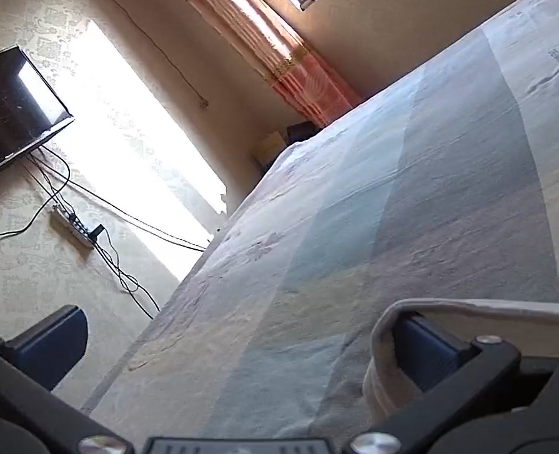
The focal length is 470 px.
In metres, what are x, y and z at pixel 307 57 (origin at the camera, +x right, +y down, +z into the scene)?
(0.158, -0.890, 2.346)

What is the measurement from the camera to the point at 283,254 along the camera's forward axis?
2.764 feet

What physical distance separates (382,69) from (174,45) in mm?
1207

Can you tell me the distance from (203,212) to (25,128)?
3.073ft

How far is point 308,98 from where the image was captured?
94.92 inches

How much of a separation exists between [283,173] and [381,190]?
75.4cm

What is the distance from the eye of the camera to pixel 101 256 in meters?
1.71

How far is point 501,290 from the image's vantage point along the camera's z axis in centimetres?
38.3

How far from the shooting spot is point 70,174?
174.1 cm

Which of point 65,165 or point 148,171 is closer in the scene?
point 65,165

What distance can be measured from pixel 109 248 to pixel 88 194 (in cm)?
24.2

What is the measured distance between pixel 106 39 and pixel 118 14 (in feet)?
0.87

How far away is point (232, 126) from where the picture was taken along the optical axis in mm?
2629

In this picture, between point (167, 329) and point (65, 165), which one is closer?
point (167, 329)

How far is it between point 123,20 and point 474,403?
2728 mm

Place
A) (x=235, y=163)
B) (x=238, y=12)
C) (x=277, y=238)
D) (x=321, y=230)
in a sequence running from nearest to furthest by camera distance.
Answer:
1. (x=321, y=230)
2. (x=277, y=238)
3. (x=238, y=12)
4. (x=235, y=163)

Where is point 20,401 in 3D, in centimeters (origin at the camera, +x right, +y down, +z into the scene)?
(-4.4, 3.1, 6.7)

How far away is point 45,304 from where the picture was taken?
146.7 centimetres

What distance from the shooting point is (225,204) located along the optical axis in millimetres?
2343

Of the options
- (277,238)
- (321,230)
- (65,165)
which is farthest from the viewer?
(65,165)

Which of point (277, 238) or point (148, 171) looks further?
point (148, 171)

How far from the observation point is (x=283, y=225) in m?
0.99

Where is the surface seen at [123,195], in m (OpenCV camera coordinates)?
(-0.658, -0.129, 1.903)
